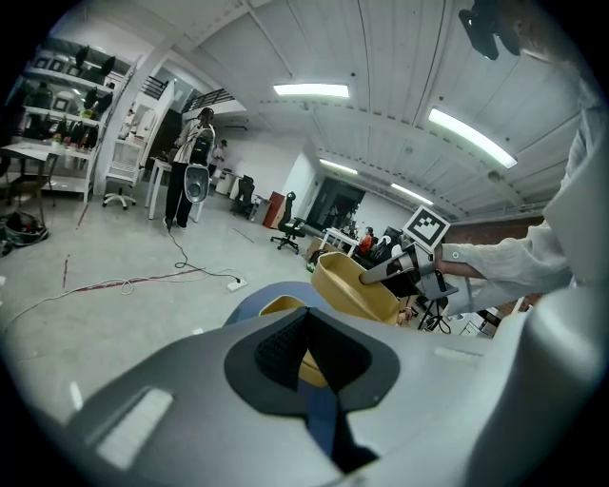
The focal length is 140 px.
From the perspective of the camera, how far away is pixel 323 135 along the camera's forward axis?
319.5 centimetres

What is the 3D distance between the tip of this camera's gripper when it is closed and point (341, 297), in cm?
10.9

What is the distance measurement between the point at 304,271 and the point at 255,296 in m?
1.98

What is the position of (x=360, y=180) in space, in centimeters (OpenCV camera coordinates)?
(178.1, -199.8, 445.0)

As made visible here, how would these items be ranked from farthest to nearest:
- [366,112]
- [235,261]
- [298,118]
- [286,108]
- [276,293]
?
[298,118] > [286,108] > [366,112] > [235,261] > [276,293]

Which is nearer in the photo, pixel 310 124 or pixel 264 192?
pixel 310 124

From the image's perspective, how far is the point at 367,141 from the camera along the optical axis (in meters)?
2.64

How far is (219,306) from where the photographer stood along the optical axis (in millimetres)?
907

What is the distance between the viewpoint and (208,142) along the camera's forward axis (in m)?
1.32

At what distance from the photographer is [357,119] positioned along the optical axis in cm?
194.7

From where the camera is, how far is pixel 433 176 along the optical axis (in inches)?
96.66

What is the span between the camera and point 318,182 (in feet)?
17.11

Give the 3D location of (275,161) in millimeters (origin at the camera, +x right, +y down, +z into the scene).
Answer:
(-898, -2250, 3759)

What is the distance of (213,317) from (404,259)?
43.58 inches

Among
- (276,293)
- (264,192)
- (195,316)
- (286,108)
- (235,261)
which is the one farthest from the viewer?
(264,192)

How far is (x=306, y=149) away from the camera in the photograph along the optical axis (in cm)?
376.0

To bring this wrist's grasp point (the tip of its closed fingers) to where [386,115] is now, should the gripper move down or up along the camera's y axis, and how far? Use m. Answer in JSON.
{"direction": "up", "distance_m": 2.040}

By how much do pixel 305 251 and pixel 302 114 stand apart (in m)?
3.12

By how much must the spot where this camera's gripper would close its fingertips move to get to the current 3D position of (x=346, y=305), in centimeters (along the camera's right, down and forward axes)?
(5.1, 4.5, 8.8)

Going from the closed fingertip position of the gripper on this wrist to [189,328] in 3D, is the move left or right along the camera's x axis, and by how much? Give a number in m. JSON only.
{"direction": "left", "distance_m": 0.704}

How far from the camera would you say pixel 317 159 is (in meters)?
4.46

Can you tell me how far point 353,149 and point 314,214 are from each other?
2.53 m

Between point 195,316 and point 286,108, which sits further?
point 286,108

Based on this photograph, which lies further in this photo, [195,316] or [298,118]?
[298,118]

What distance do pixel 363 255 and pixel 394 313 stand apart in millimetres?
3595

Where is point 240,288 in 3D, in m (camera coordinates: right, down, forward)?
(-0.610, 0.449, 1.208)

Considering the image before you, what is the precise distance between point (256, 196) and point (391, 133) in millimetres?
3369
